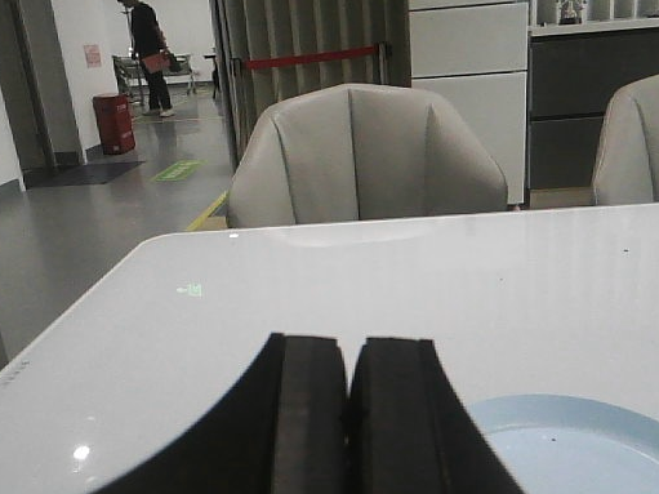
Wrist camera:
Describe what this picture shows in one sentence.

A gripper with dark fingers is over a white table holding a round light blue dish, with padded chairs behind it and a person standing in the background of an indoor space.

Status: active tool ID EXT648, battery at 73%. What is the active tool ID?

EXT648

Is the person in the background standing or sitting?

Standing up

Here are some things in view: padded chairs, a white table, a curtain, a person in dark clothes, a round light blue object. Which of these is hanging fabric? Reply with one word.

Curtain

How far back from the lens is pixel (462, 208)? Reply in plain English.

About 110.9 cm.

